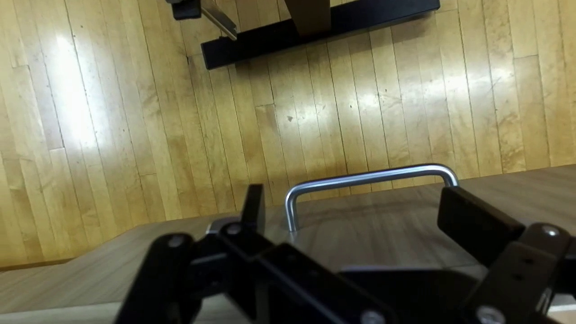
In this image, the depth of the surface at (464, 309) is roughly 7 cm.
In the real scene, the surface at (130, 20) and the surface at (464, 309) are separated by 113 cm, point to point.
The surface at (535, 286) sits 8 cm from the camera.
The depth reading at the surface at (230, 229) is 11 cm.
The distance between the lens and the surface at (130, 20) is 97 cm.
